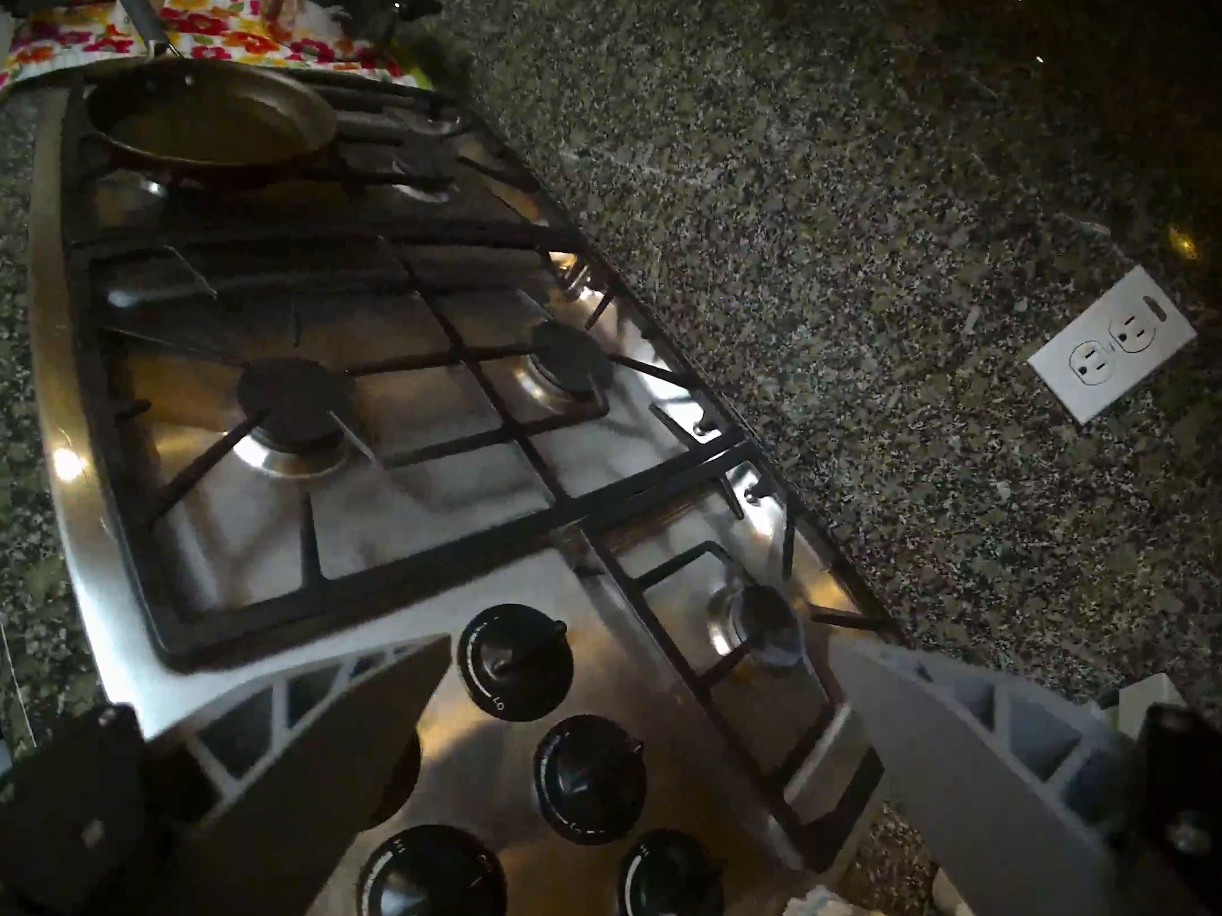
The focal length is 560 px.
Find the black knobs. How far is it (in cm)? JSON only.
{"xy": [550, 765], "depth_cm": 28.6}
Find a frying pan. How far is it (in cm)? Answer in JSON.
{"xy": [208, 116], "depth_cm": 39.4}
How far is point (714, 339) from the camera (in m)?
0.611
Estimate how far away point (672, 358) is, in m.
0.553
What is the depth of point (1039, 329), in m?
0.409
